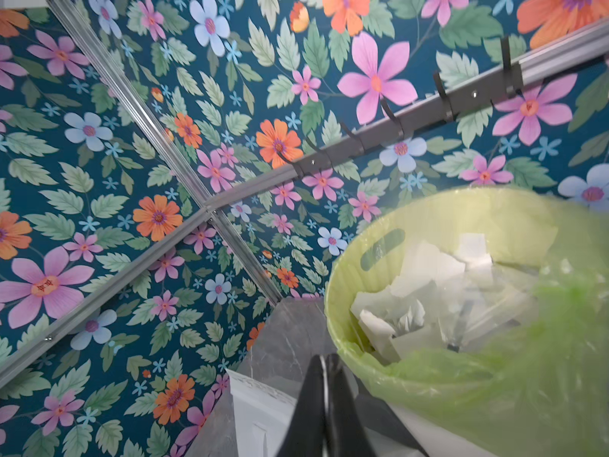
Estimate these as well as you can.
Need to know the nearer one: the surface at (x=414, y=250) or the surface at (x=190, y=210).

The surface at (x=414, y=250)

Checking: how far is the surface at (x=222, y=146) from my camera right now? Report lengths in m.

0.665 metres

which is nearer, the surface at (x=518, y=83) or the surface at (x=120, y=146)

The surface at (x=518, y=83)

